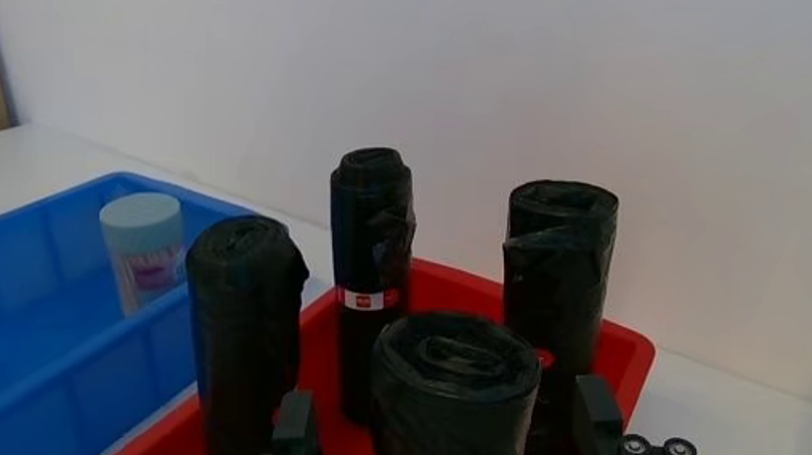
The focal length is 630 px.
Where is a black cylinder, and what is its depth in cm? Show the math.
Pixel: (456, 377)
Endpoints: (371, 426), (527, 426)
Span in pixels = 527 - 371 = 156 px
Actual span ≈ 4.5 cm
Depth = focal length * actual span / span in pixels = 630 * 4.5 / 156 = 18.2 cm
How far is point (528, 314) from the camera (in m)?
0.279
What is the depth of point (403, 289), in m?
0.330
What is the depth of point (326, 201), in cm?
57.4
